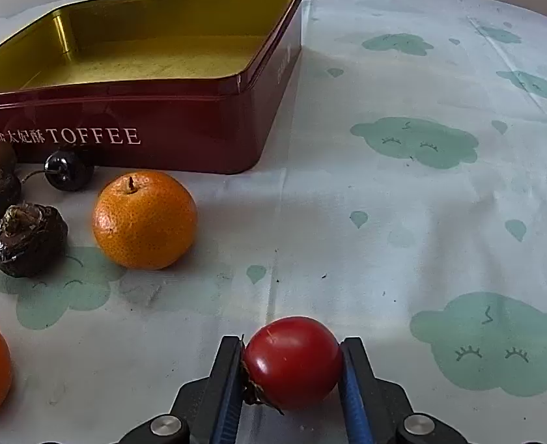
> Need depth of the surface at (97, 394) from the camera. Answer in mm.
roughly 121 mm
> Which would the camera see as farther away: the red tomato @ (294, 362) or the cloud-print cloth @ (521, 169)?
the cloud-print cloth
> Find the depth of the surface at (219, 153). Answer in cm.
roughly 18.7 cm
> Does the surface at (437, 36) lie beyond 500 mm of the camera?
no
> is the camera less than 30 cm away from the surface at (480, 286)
yes
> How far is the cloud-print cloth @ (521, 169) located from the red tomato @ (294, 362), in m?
roughly 0.177 m
